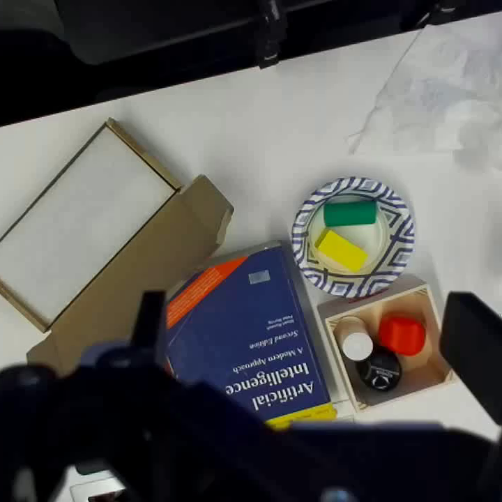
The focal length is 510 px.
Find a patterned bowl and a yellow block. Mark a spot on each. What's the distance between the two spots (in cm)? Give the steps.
Patterned bowl: pixel (385, 238), depth ≈ 68.1 cm
Yellow block: pixel (332, 245), depth ≈ 66.7 cm
Offset across the image ≈ 7.4 cm
Depth offset = 68.1 - 66.7 = 1.4 cm
Total distance = sqrt(offset across the image^2 + depth offset^2) = sqrt(7.4^2 + 1.4^2) = 7.5 cm
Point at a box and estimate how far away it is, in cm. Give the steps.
Pixel: (406, 298)
Edges: (371, 296), (407, 395)
Size in pixels = sqrt((407 - 371)^2 + (395 - 296)^2) = 105 px
Real size ≈ 14.4 cm
Distance from the camera = focal length * real size / size in pixels = 510 * 14.4 / 105 = 69.9 cm
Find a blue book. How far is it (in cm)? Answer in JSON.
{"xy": [239, 344], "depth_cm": 66.9}
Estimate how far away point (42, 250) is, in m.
0.685
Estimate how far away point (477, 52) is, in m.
0.631
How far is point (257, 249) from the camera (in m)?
0.663
